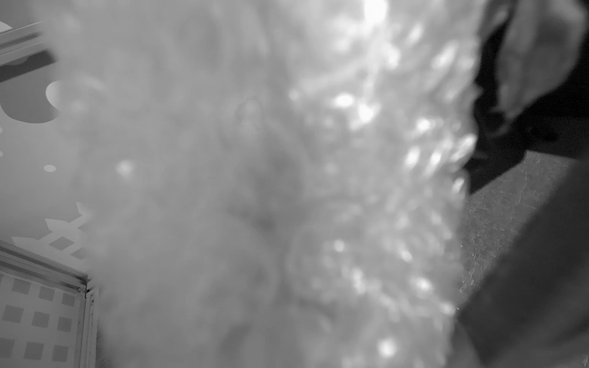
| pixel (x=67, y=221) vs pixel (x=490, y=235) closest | Pixel (x=490, y=235). |
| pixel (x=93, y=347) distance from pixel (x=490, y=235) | 828 mm. |
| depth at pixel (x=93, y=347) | 421 mm. |
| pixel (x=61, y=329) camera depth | 456 mm. |
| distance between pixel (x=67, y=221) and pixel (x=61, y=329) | 223 mm. |
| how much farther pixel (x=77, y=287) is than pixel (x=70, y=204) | 70 mm. |
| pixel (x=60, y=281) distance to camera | 494 mm. |
